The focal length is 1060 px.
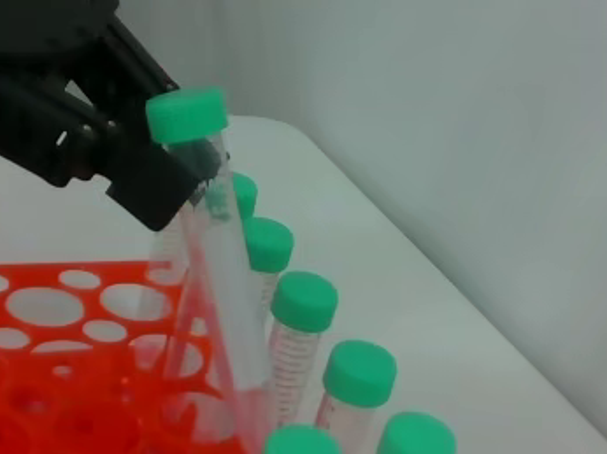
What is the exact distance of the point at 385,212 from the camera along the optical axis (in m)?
0.679

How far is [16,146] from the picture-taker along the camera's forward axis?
11.99 inches

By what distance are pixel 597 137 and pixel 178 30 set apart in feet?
1.675

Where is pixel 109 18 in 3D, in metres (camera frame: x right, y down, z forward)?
(-0.058, -0.063, 0.323)

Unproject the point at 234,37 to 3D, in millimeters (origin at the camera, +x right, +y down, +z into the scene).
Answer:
(-55, -151, 849)

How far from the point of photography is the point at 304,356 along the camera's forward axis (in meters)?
0.348

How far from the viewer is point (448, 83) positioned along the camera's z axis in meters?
0.619

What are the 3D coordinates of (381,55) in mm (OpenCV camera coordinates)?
(50, -110, 677)

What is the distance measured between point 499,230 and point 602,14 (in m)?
0.132

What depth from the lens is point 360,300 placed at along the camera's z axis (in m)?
0.561

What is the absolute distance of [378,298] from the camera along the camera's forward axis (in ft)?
1.862

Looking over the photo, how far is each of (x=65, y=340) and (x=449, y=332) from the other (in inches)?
8.71

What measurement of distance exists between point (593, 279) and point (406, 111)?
184mm

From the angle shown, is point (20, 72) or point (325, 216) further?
point (325, 216)

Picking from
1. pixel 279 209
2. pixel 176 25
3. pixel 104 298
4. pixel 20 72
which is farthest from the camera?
pixel 176 25

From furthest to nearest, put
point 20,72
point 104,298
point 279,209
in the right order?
point 279,209
point 104,298
point 20,72

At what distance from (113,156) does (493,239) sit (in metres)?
0.315

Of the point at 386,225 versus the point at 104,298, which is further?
the point at 386,225

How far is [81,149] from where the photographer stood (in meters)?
0.307

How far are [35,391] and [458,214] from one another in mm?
302

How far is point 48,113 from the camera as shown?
30.0cm

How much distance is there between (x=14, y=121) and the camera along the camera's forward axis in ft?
0.986

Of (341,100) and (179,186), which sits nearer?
(179,186)
